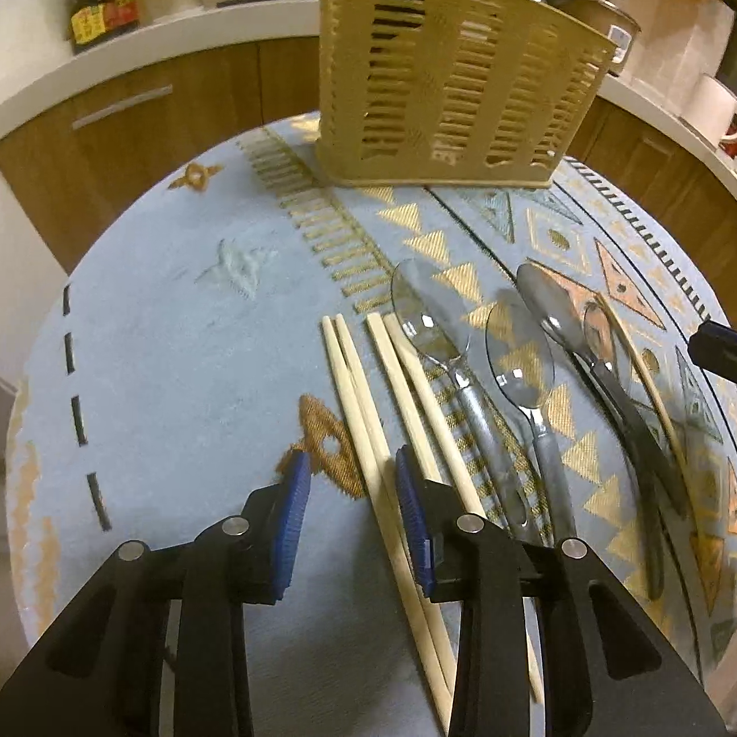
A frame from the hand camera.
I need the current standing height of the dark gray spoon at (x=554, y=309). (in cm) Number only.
1.7
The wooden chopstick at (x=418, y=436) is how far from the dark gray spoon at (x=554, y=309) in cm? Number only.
9.4
